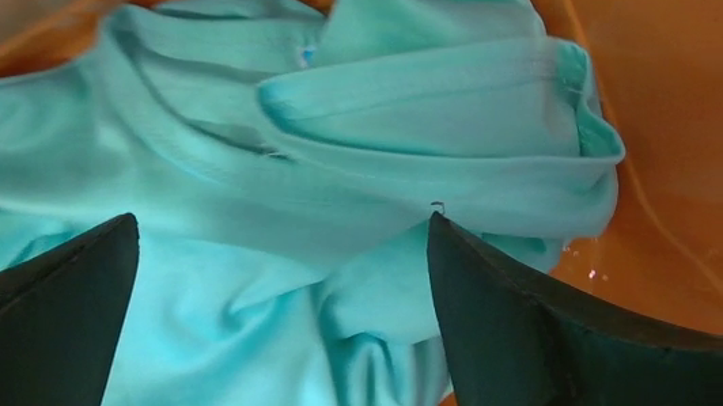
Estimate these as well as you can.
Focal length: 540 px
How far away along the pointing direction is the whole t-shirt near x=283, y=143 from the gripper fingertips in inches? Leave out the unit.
1.4
